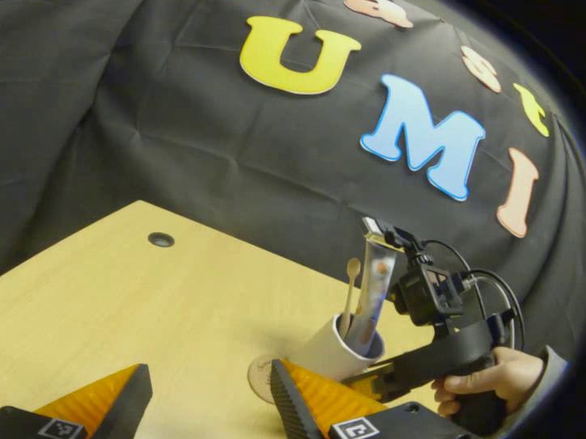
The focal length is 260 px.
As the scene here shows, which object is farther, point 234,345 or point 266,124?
point 266,124

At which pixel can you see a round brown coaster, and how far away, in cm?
(260, 377), 28.2 cm

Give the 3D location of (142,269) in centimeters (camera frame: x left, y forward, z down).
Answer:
(25.9, 38.5, 9.7)

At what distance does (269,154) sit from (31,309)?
2.428 feet

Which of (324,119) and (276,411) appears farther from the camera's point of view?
(324,119)

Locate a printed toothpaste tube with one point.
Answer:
(373, 292)

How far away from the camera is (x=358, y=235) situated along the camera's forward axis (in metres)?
0.828

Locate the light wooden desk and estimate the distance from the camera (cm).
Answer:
(100, 309), 26.0 cm

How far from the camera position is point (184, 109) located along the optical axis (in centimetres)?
71.9

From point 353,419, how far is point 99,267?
1.426 feet

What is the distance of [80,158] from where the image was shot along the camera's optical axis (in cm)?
71.5

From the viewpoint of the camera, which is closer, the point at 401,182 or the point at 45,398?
the point at 45,398

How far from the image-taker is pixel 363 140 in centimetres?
77.5

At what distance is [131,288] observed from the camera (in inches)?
13.01

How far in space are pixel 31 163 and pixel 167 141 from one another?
46.1 centimetres

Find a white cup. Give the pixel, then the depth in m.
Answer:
(321, 355), 0.283 m

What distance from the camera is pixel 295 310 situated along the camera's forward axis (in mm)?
488

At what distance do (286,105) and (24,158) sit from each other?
827 mm

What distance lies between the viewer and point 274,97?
2.409 feet

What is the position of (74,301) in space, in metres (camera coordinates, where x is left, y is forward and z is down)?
(0.293, 0.244, 0.126)

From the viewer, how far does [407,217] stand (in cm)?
80.6
